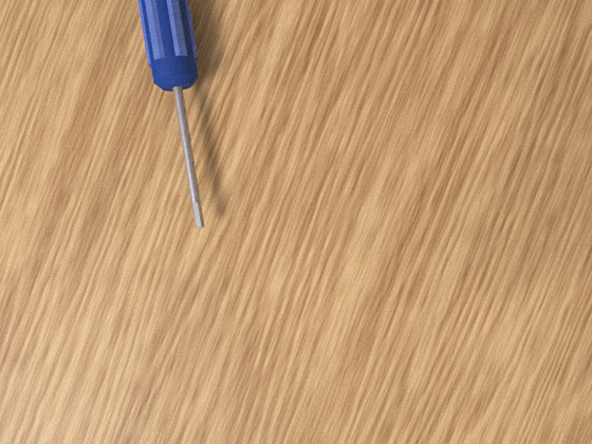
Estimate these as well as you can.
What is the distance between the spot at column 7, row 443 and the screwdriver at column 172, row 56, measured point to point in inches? about 6.9 inches
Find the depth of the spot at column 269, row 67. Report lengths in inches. about 10.9 inches
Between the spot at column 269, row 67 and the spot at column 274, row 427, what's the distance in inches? about 5.7 inches
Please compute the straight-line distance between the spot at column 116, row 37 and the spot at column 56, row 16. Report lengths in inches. about 1.1 inches
